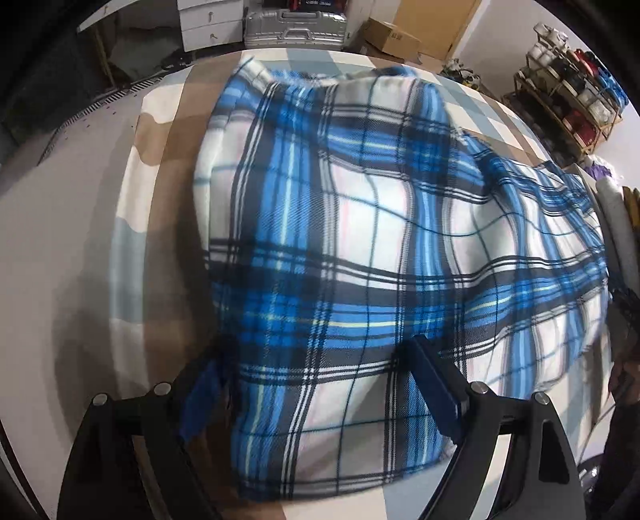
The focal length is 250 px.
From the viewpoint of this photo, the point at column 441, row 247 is 13.6 centimetres away.
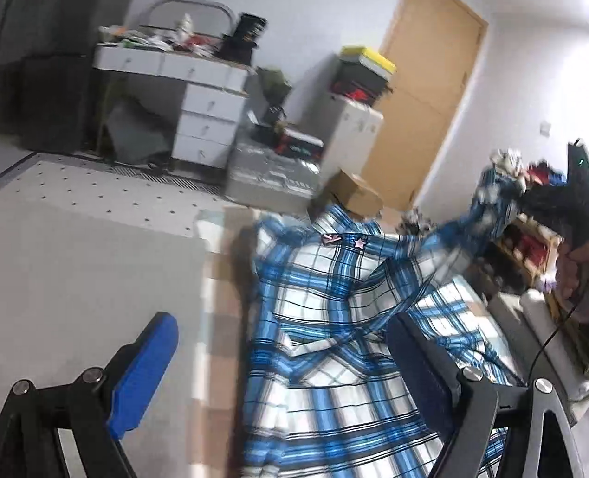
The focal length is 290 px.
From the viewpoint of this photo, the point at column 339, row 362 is 32.5 centimetres away.
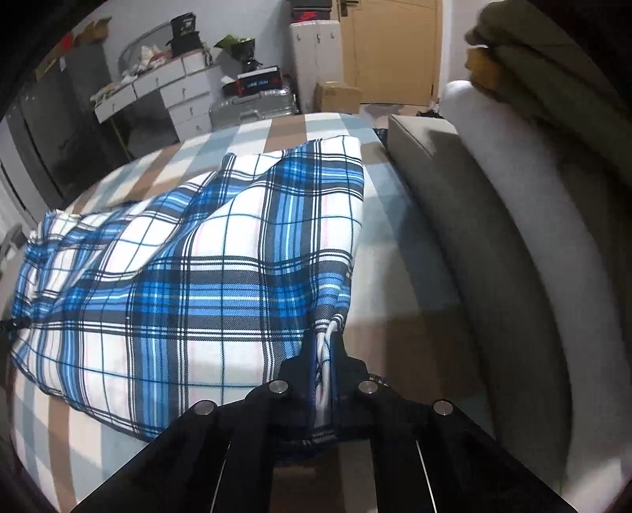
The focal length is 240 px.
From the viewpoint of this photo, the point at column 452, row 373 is 13.4 centimetres away.
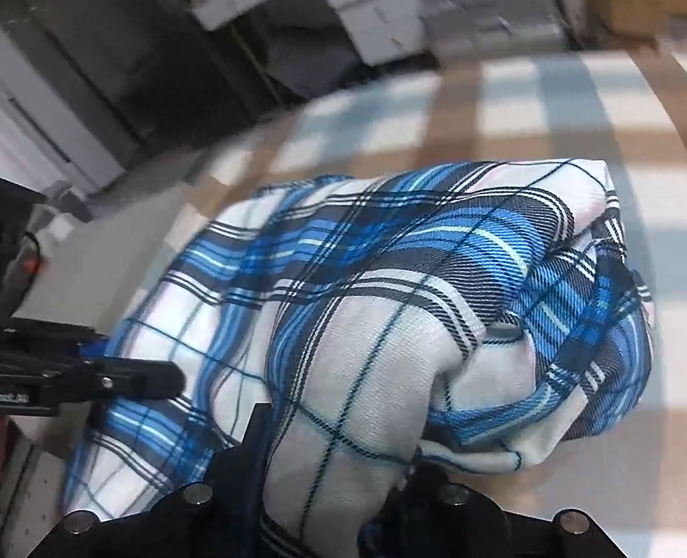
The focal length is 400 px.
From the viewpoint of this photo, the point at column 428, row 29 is 117.6 centimetres away.
